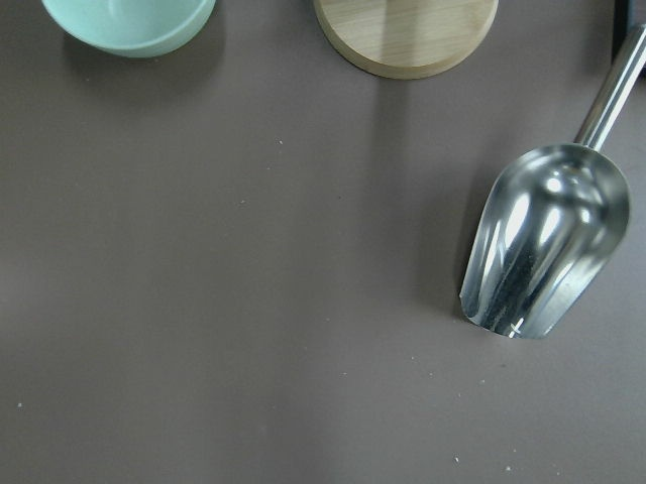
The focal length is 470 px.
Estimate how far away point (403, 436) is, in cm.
36.0
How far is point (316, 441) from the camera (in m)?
0.361
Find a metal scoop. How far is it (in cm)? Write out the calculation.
Position in the image: (545, 247)
Opposite edges: (531, 151), (626, 229)
Apparent size = sqrt((626 - 531)^2 + (229 - 151)^2) = 123 px
Actual size ≈ 8.6 cm
Distance = focal length * actual size / apparent size = 470 * 8.6 / 123 = 32.9 cm
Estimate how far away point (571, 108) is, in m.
0.373
